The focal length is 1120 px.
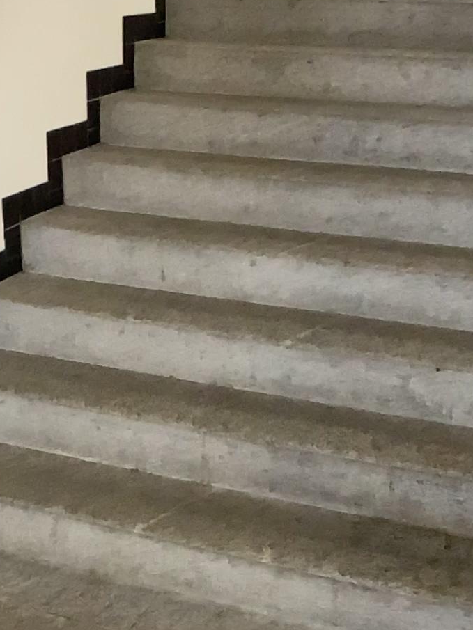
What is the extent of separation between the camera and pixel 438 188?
139 inches

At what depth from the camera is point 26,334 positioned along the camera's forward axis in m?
3.26

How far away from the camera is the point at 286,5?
449cm

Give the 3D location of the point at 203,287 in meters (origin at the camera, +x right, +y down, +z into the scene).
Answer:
(-0.10, -0.08, 3.32)

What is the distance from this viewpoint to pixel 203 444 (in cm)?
290

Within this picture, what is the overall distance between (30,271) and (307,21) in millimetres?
1596

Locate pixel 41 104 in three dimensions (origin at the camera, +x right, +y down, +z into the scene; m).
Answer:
(-0.65, -0.70, 3.71)

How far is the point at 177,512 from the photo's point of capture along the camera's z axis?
2.76 metres

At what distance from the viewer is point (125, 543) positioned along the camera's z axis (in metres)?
2.69

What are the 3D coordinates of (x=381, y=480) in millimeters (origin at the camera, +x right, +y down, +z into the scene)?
(354, 409, 2758)

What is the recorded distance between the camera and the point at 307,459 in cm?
284

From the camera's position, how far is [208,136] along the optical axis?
388 centimetres

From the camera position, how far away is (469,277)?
128 inches
